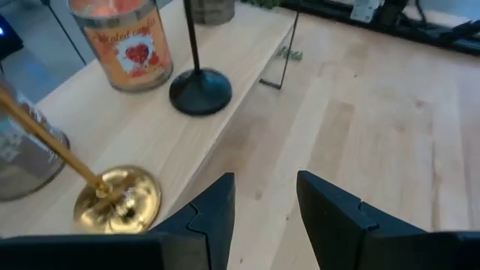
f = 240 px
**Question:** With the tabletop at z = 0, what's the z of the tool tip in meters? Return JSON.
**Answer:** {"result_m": 0.245}

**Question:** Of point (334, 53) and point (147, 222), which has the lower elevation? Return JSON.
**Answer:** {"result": "point (334, 53)"}

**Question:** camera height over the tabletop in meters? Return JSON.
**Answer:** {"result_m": 0.345}

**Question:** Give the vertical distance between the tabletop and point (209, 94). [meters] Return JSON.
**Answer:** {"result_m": 0.164}

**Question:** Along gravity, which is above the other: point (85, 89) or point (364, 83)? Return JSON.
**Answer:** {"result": "point (85, 89)"}

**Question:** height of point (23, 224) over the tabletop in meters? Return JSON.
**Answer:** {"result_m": 0.148}

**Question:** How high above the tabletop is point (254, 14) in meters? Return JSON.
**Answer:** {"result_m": 0.149}

